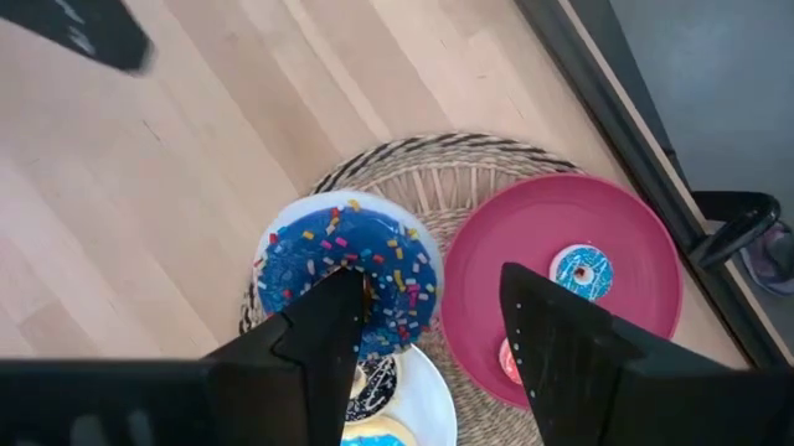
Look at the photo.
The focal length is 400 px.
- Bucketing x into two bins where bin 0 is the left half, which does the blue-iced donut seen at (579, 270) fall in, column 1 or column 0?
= column 1
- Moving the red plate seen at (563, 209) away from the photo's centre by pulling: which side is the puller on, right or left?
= right
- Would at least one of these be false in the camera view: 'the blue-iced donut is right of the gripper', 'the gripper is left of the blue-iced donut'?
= no
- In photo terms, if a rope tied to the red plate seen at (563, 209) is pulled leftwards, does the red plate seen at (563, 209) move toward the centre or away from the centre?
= toward the centre
